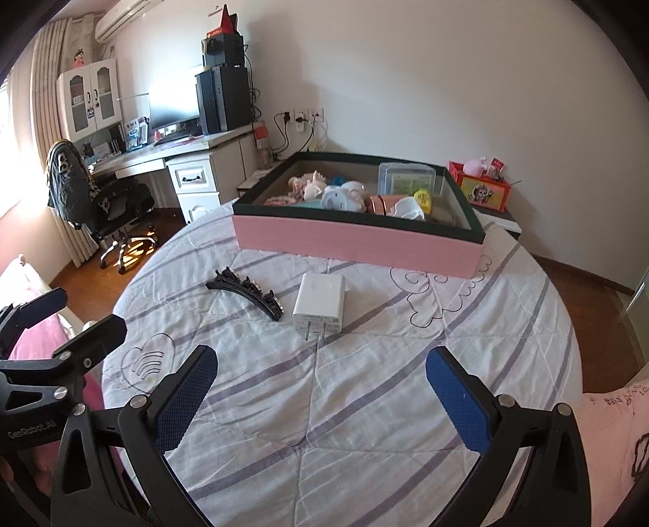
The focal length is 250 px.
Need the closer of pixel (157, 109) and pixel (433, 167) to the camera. Pixel (433, 167).
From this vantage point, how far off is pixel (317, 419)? Around 0.15 meters.
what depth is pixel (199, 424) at Around 0.14 meters.
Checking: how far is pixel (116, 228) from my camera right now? Around 1.28 meters.
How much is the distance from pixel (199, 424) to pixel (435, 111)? Around 1.50 meters.
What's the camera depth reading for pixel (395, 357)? Around 0.18 meters.
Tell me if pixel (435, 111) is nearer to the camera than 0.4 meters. No.
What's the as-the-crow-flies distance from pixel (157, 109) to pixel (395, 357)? Around 1.95 meters.
